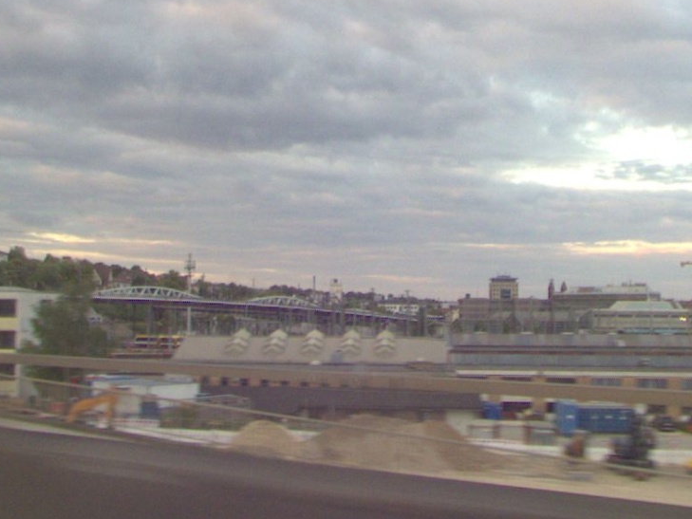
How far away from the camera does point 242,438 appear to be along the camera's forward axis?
22.2 metres

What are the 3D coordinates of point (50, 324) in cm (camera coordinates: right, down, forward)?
(-2511, 537, 7849)

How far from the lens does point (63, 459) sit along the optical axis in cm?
2064

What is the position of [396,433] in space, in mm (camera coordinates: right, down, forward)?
(3380, 11311, 62985)

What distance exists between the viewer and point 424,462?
6107 centimetres

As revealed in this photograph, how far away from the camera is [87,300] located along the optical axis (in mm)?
79496

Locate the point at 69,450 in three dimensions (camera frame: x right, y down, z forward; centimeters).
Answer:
(-625, 414, 2084)

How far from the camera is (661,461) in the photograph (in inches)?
2823

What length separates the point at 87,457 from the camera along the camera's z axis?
20544 mm

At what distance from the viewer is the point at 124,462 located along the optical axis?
20025 millimetres

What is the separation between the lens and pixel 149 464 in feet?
64.7

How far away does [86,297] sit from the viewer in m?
79.5
